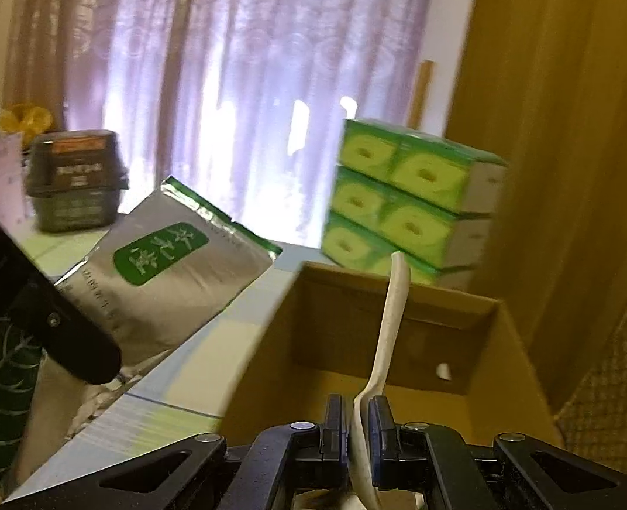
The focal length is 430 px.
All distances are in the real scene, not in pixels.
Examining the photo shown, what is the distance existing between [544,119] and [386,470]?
74.5 centimetres

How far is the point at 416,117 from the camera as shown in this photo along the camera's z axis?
1.033 m

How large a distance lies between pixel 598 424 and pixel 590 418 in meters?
0.032

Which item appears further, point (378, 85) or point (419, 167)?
point (378, 85)

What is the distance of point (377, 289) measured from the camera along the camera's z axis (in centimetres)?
43.2

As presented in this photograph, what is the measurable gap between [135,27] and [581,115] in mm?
1524

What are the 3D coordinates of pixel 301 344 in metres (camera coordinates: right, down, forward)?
(-0.014, 0.098, 0.474)

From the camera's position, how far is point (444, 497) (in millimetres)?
59

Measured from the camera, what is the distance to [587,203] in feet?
2.305

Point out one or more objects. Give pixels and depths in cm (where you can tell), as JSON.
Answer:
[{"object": "white plastic spoon", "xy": [390, 324]}, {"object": "dark tub", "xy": [78, 180], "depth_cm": 68.3}, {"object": "cardboard box", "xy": [499, 365], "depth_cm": 37.5}]

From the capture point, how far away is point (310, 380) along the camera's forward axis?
1.502 ft

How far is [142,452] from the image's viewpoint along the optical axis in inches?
13.27

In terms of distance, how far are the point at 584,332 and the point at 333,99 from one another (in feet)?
3.670

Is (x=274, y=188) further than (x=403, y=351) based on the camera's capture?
Yes

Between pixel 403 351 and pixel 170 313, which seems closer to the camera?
pixel 170 313

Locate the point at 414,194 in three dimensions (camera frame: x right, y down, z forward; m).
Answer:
(0.139, -0.086, 0.599)

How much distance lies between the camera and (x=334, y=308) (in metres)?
0.449

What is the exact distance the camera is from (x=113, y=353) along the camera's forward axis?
5.55 inches
